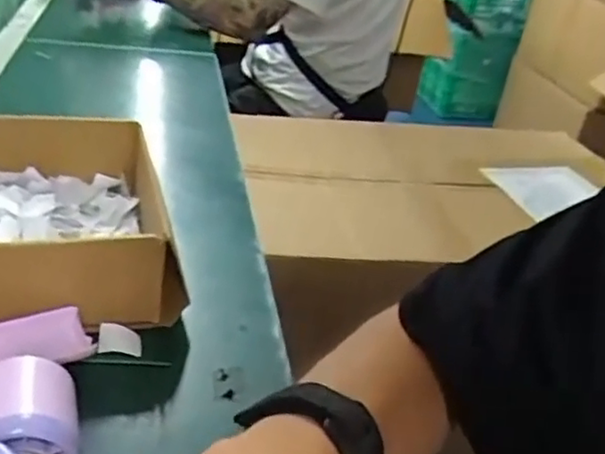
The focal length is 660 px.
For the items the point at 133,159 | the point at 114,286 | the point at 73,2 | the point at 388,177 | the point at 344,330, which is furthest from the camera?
the point at 73,2

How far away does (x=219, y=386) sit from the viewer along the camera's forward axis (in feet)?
1.357

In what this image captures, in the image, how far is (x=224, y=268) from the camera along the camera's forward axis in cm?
53.1

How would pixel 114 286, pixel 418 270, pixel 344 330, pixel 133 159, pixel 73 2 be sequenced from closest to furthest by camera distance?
pixel 114 286 → pixel 133 159 → pixel 344 330 → pixel 418 270 → pixel 73 2

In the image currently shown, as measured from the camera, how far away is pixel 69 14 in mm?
1276

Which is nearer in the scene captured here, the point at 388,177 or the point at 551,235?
the point at 551,235

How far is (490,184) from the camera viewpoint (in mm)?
935

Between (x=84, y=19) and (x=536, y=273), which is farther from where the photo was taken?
(x=84, y=19)

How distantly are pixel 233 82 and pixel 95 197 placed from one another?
0.973 meters

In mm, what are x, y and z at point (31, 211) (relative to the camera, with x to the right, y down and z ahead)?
(-214, -12, 501)

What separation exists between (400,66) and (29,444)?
1.449 m

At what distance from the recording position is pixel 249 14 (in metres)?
1.071

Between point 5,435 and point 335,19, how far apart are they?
3.479 ft

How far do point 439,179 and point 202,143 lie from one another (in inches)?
14.34

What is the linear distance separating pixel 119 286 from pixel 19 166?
20.7cm

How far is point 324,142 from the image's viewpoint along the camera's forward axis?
95.0cm

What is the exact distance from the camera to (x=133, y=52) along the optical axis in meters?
0.968

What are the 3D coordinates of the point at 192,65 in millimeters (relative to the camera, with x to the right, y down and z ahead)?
(-162, -237, 958)

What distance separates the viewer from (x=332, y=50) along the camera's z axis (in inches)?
49.23

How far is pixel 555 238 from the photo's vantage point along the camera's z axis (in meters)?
0.312

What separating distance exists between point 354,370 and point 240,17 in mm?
852

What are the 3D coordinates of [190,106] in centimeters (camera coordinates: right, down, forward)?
(-13.6, -14.5, 78.6)

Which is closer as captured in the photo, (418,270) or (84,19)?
(418,270)
